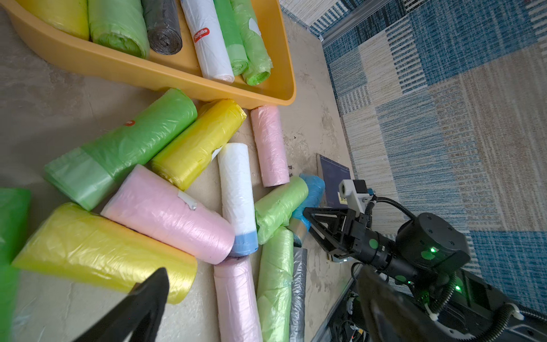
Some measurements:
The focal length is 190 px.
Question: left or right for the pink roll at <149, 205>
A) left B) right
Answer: A

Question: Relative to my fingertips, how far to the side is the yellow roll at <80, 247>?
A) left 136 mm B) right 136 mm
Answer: A

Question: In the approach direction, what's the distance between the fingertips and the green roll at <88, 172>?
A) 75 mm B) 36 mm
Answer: A

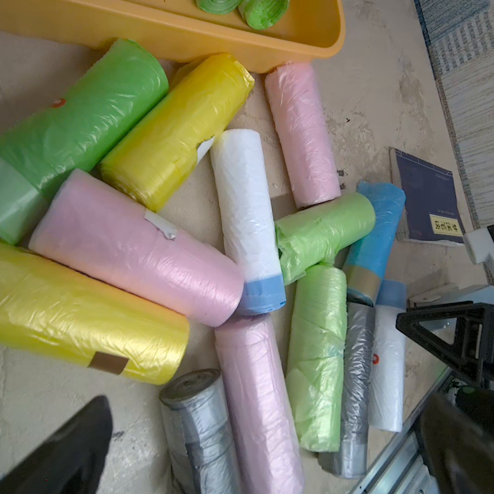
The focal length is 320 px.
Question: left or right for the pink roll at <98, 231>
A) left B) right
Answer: A

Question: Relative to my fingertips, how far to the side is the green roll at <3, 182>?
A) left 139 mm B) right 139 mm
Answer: A

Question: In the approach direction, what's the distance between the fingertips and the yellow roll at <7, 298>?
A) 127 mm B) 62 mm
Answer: B

